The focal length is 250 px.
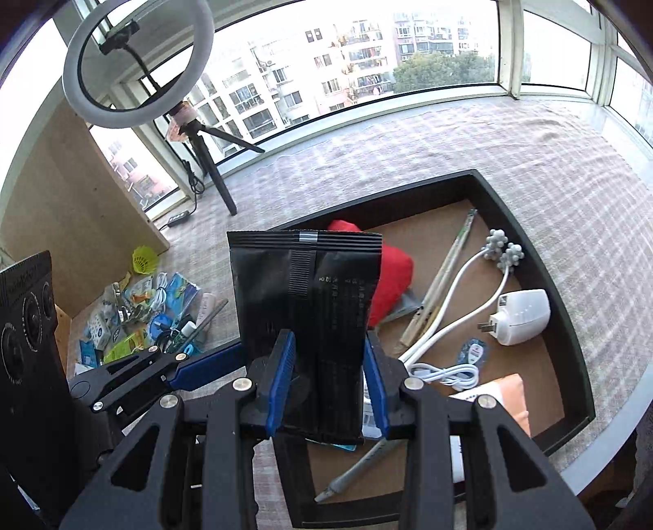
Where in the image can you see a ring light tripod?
[204,159]

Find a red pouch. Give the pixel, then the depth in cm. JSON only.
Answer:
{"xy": [392, 277], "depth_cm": 24.9}

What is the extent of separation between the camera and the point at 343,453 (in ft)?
0.686

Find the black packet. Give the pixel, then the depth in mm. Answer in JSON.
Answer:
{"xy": [310, 302], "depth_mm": 117}

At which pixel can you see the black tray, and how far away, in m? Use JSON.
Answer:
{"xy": [408, 196], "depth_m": 0.299}

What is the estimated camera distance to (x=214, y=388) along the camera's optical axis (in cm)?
27.9

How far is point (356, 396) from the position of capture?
124mm

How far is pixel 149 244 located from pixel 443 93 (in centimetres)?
75.1

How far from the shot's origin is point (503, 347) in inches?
8.43

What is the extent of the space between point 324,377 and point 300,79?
0.531 metres

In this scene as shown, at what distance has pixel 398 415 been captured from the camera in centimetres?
6.7

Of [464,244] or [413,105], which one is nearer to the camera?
[464,244]

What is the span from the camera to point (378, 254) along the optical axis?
10.8cm

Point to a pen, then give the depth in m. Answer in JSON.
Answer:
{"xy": [355, 469], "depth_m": 0.180}

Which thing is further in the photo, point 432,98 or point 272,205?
point 432,98

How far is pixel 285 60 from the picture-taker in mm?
359

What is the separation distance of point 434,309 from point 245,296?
20.9 cm

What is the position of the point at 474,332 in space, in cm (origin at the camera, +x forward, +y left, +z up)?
(23.3, -15.9, -6.5)

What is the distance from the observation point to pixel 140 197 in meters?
0.484

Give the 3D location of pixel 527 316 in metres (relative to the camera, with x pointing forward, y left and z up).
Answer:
(0.176, -0.186, -0.041)

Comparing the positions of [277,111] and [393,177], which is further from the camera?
[277,111]

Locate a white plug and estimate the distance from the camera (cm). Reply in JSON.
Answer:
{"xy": [525, 316], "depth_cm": 17.7}

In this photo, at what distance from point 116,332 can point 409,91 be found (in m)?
0.842
